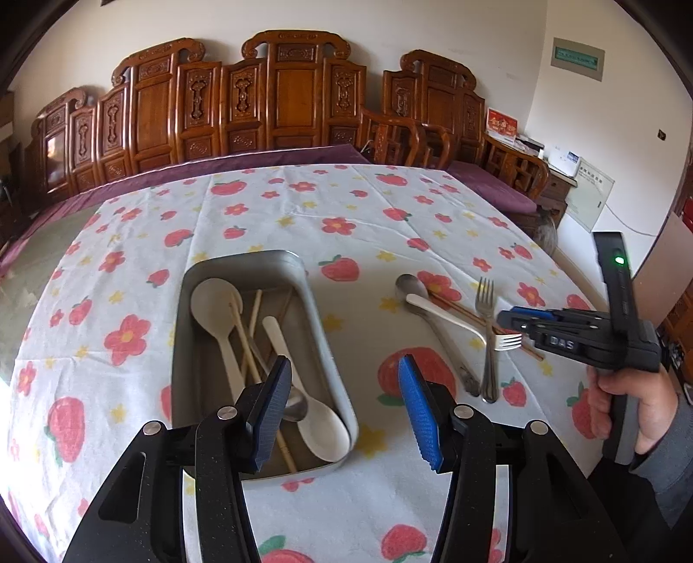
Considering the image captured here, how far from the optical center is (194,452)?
0.063 meters

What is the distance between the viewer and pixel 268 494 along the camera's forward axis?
15.1 cm

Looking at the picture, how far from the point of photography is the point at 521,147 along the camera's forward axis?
4.222ft

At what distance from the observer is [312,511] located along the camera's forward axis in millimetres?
146

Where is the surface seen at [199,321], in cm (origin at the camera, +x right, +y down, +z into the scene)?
(-14.2, 2.5, 22.9)

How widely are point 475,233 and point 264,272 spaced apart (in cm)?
39.4

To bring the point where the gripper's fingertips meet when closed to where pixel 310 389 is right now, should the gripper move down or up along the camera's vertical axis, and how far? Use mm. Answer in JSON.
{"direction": "down", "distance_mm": 48}

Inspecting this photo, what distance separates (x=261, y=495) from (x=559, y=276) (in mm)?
584

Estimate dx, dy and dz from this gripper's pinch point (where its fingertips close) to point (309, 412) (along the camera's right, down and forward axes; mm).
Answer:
(-28, 57, 61)

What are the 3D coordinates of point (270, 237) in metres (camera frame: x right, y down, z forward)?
(-0.110, -0.083, 0.373)

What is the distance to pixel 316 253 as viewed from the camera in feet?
1.168

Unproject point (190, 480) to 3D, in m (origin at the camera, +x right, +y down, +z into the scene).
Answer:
(-0.123, 0.146, 0.145)

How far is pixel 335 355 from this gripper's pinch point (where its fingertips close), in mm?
121

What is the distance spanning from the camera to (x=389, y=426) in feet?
0.665

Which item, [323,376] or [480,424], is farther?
[323,376]

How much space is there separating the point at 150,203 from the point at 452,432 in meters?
0.636

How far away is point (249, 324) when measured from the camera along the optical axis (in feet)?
0.845

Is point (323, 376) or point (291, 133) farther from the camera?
point (291, 133)

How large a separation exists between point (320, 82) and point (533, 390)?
1367 mm

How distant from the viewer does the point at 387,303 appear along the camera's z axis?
0.304 m

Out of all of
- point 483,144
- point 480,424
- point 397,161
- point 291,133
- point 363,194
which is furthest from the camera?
point 483,144

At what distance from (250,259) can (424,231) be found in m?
0.300

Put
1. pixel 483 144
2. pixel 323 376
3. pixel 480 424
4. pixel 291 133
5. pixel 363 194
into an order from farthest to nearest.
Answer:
1. pixel 483 144
2. pixel 291 133
3. pixel 363 194
4. pixel 323 376
5. pixel 480 424

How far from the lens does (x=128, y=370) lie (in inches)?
7.74

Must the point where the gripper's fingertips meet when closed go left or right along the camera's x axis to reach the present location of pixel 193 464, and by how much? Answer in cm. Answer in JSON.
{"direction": "left", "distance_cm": 4.8}

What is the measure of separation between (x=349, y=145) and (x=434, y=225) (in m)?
0.924

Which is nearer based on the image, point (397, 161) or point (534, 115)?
point (397, 161)
